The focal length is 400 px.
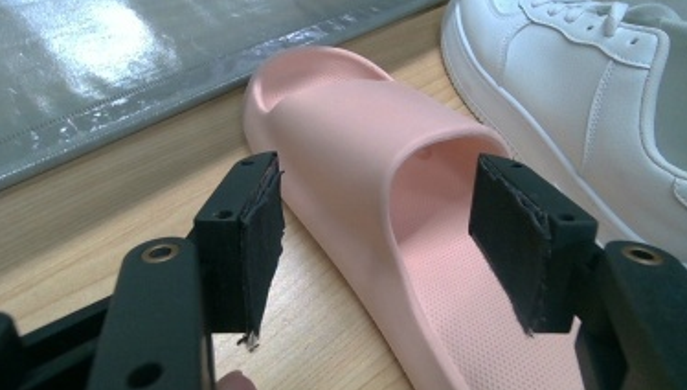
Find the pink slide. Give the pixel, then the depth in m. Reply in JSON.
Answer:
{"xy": [405, 208], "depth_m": 0.215}

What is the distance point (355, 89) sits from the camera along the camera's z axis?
7.68 inches

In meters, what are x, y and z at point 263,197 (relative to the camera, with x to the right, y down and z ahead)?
(-0.018, 0.001, 0.090)

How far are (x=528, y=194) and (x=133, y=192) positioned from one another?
7.80 inches

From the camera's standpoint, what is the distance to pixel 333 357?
0.616 ft

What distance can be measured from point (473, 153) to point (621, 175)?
8.0cm

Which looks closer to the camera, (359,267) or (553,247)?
(553,247)

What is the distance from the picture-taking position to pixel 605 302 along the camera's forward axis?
69 mm

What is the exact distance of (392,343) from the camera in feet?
0.612

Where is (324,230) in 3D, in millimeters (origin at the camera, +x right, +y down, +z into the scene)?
(-10, 18, 200)

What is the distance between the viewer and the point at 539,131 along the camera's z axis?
24.8cm

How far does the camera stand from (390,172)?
153mm

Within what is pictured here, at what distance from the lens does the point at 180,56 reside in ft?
0.887

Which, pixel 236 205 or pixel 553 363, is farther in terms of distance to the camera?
pixel 553 363

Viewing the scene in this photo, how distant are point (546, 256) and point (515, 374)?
0.368 ft

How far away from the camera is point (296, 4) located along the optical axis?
326 millimetres

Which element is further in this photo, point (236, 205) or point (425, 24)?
point (425, 24)

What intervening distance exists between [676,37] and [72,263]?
0.337 m
